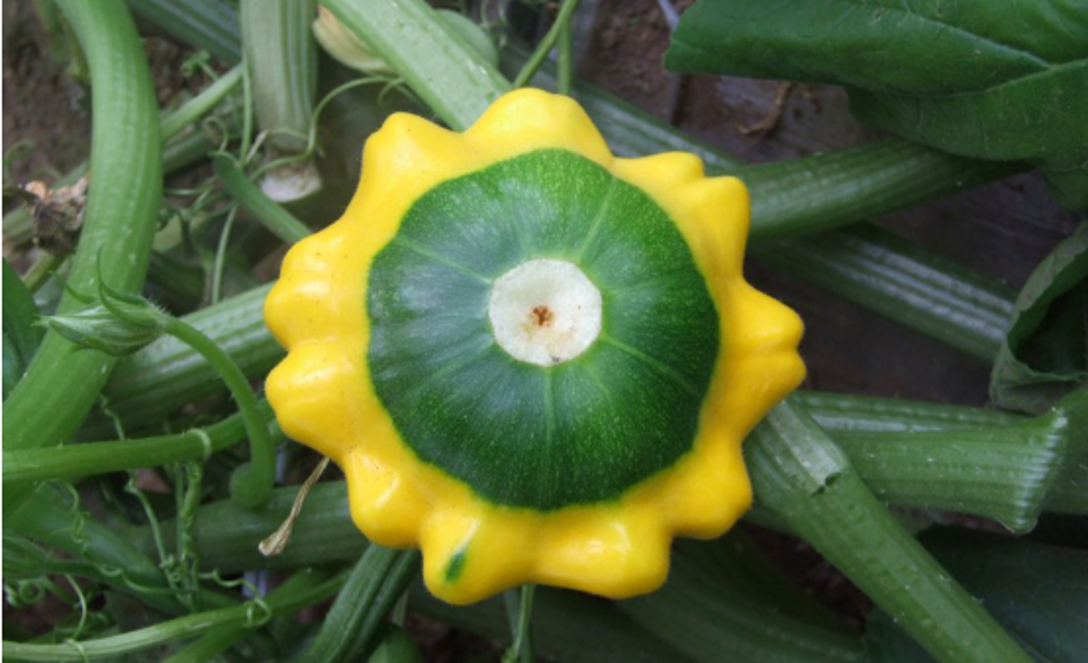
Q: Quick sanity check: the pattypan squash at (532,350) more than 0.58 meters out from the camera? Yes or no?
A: No.
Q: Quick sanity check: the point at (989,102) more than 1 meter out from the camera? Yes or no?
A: No.
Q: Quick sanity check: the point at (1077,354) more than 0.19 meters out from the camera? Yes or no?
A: Yes.
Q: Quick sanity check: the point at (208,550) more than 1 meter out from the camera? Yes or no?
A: No.
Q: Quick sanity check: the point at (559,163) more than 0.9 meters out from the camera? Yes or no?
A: No.
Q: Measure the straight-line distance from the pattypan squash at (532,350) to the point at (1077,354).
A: Roughly 6.6 inches.
